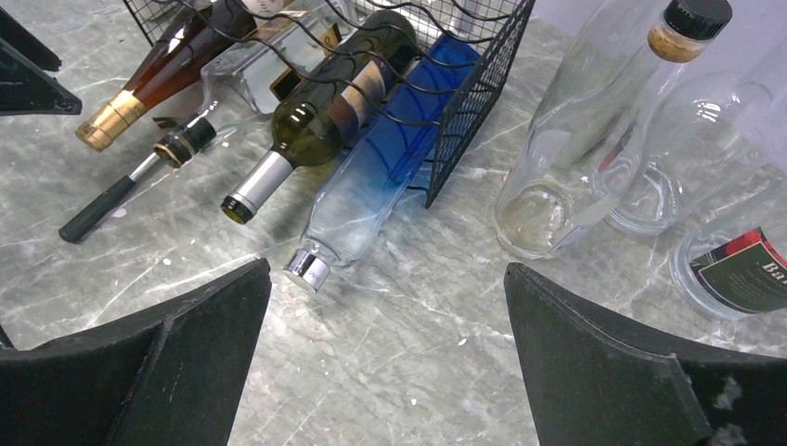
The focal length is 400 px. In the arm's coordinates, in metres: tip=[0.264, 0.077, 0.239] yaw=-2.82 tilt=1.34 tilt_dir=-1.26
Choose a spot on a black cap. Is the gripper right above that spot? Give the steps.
Black cap: pixel (703, 27)
Spot straight below the gripper: (380, 360)
Gap right in the image ≈ 0.155 m
Gap up in the image ≈ 0.124 m
Image right, in the arm's axes = (cos(yaw), sin(yaw)) = (cos(-2.82), sin(-2.82)) = (-0.949, -0.316)
Image up, in the arm's axes = (-sin(yaw), cos(yaw)) = (0.316, -0.949)
Move = gap right × image right + gap up × image up = 0.155 × (-0.949, -0.316) + 0.124 × (0.316, -0.949) = (-0.108, -0.167) m
Target = tip + move = (0.264, 0.077) + (-0.108, -0.167) = (0.156, -0.090) m
Length of the move = √((-0.108)² + (-0.167)²) = 0.199 m
Lined up (within 0.02 m)? 0.199 ≥ 0.02, so no
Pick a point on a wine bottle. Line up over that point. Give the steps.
Wine bottle: pixel (323, 111)
Spot straight below the gripper: (380, 360)
Gap right in the image ≈ -0.060 m
Gap up in the image ≈ 0.213 m
Image right, in the arm's axes = (cos(yaw), sin(yaw)) = (cos(-2.82), sin(-2.82)) = (-0.949, -0.316)
Image up, in the arm's axes = (-sin(yaw), cos(yaw)) = (0.316, -0.949)
Move = gap right × image right + gap up × image up = -0.060 × (-0.949, -0.316) + 0.213 × (0.316, -0.949) = (0.124, -0.183) m
Target = tip + move = (0.264, 0.077) + (0.124, -0.183) = (0.388, -0.106) m
Length of the move = √(0.124² + (-0.183)²) = 0.221 m
Lined up to begin with (within 0.02 m)? 0.221 ≥ 0.02, so no
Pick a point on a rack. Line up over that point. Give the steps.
Rack: pixel (476, 23)
Spot straight below the gripper: (380, 360)
Gap right in the image ≈ 0.098 m
Gap up in the image ≈ 0.350 m
Image right, in the arm's axes = (cos(yaw), sin(yaw)) = (cos(-2.82), sin(-2.82)) = (-0.949, -0.316)
Image up, in the arm's axes = (-sin(yaw), cos(yaw)) = (0.316, -0.949)
Move = gap right × image right + gap up × image up = 0.098 × (-0.949, -0.316) + 0.350 × (0.316, -0.949) = (0.018, -0.363) m
Target = tip + move = (0.264, 0.077) + (0.018, -0.363) = (0.282, -0.286) m
Length of the move = √(0.018² + (-0.363)²) = 0.363 m
Lined up to begin with (within 0.02 m)? 0.363 ≥ 0.02, so no
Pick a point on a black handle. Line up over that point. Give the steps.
Black handle: pixel (108, 200)
Spot straight below the gripper: (380, 360)
Gap right in the image ≈ -0.277 m
Gap up in the image ≈ 0.147 m
Image right, in the arm's axes = (cos(yaw), sin(yaw)) = (cos(-2.82), sin(-2.82)) = (-0.949, -0.316)
Image up, in the arm's axes = (-sin(yaw), cos(yaw)) = (0.316, -0.949)
Move = gap right × image right + gap up × image up = -0.277 × (-0.949, -0.316) + 0.147 × (0.316, -0.949) = (0.309, -0.052) m
Target = tip + move = (0.264, 0.077) + (0.309, -0.052) = (0.573, 0.025) m
Length of the move = √(0.309² + (-0.052)²) = 0.313 m
Lined up to begin with (within 0.02 m)? 0.313 ≥ 0.02, so no
